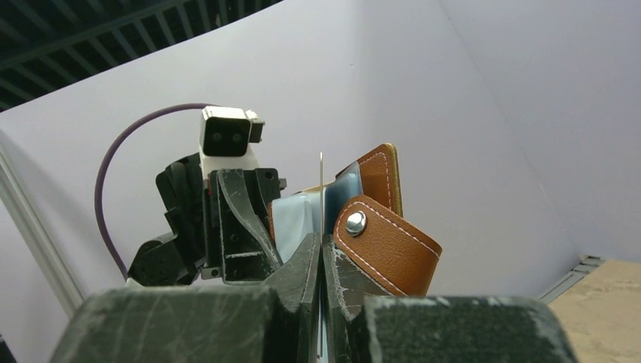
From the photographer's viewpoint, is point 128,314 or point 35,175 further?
point 35,175

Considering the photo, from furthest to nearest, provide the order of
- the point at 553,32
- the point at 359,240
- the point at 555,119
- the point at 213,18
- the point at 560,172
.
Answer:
the point at 213,18, the point at 560,172, the point at 555,119, the point at 553,32, the point at 359,240

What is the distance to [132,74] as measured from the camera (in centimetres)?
70.6

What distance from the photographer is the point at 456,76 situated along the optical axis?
826mm

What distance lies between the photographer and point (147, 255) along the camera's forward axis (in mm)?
363

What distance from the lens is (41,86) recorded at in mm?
2652

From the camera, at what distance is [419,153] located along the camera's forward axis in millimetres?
793

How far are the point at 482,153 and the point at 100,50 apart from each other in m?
3.048

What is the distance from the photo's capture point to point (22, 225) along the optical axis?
2.080 ft

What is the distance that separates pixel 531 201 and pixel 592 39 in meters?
0.396

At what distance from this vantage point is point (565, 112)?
684mm

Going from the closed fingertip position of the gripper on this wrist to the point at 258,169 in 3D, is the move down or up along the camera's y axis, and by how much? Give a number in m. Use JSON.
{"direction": "up", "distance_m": 0.041}

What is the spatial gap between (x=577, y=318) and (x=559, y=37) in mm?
546

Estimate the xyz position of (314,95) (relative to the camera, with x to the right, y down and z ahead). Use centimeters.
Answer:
(-2.9, -21.0, 76.4)

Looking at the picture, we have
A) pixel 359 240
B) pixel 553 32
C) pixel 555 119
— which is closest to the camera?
pixel 359 240

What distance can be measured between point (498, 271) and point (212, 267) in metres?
0.748

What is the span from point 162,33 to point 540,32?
300.7 cm

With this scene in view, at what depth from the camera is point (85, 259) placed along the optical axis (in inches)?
25.97

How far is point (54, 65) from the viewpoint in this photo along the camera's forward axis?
2.531 m

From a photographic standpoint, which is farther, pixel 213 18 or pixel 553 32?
pixel 213 18

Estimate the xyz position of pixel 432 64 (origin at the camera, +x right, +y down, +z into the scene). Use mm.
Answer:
(266, -304, 818)

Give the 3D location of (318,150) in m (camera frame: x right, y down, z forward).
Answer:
(-0.018, -0.081, 0.754)

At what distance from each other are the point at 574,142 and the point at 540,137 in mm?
81

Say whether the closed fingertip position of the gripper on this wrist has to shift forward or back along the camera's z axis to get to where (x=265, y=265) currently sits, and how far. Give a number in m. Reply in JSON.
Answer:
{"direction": "forward", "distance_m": 0.091}

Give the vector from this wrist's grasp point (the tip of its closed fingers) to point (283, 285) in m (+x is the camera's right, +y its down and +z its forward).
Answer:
(-0.009, -0.001, -0.064)

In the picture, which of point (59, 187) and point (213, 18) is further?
point (213, 18)

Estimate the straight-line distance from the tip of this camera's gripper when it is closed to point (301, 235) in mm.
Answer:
63
